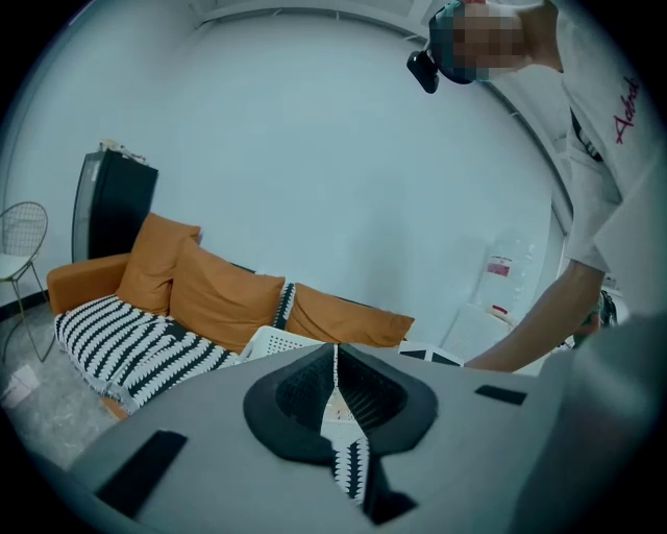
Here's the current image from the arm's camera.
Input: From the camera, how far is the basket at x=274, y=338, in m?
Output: The camera is 0.444 metres from the basket at x=274, y=338.
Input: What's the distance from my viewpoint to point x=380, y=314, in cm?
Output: That's 61.8 centimetres.
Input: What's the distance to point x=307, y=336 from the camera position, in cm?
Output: 54.2 centimetres, roughly.
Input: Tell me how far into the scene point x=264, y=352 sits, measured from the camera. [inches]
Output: About 17.5 inches from the camera.
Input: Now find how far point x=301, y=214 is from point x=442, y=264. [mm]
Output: Around 743 millimetres.
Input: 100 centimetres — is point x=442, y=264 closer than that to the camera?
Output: yes
